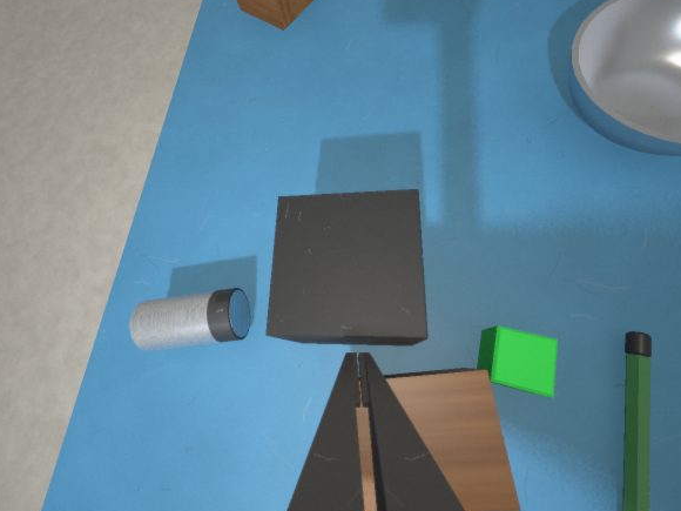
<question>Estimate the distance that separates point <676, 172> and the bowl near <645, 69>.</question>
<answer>0.063 m.</answer>
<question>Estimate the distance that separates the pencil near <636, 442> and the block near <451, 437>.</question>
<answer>0.078 m.</answer>
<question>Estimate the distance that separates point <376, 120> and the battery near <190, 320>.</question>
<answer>0.156 m.</answer>
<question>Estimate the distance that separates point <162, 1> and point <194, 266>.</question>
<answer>2.062 m.</answer>
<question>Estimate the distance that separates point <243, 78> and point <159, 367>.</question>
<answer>0.199 m.</answer>
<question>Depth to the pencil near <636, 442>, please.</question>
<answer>0.119 m.</answer>
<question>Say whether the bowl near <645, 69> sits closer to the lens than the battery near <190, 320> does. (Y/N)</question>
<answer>N.</answer>
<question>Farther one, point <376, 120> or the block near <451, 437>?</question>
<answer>Point <376, 120>.</answer>
